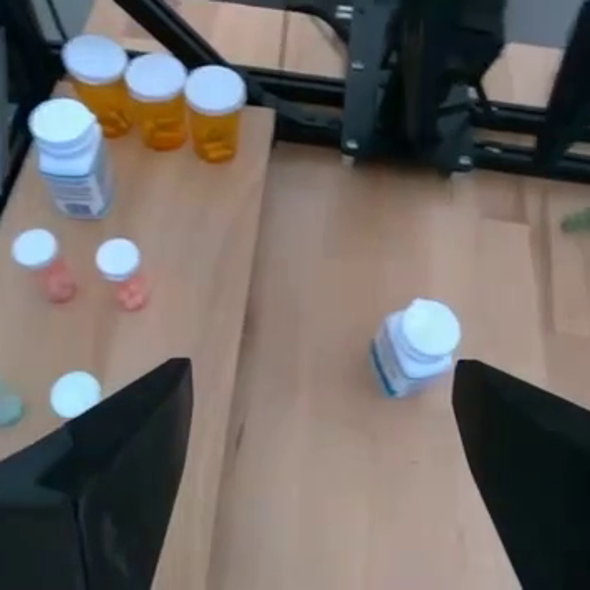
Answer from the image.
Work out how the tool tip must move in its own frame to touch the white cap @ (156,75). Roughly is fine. left: 4 in, up: 2 in and forward: 13 in
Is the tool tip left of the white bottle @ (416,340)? yes
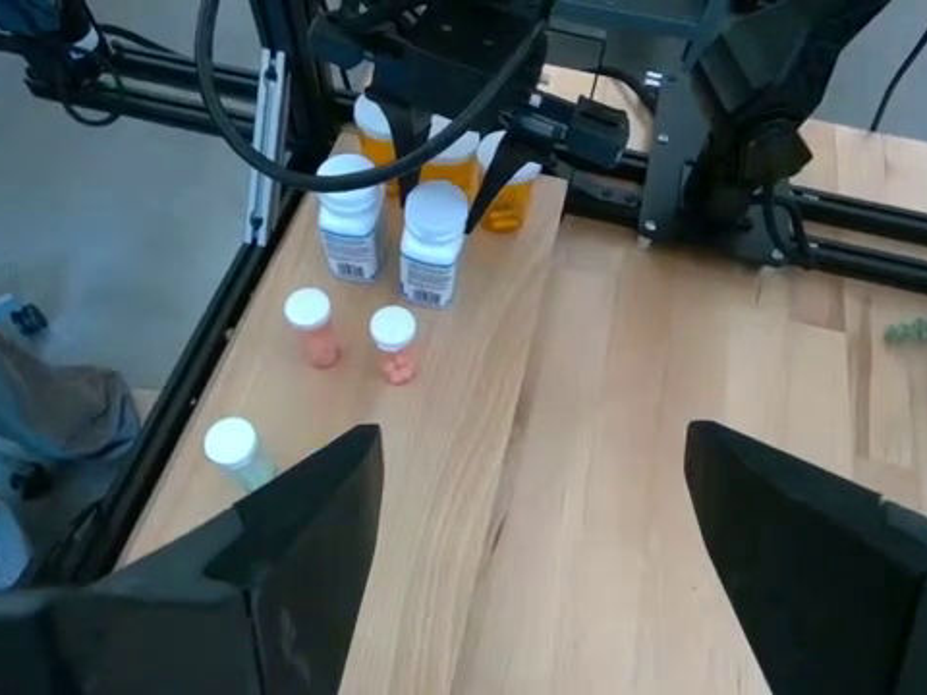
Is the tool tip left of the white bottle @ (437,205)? no
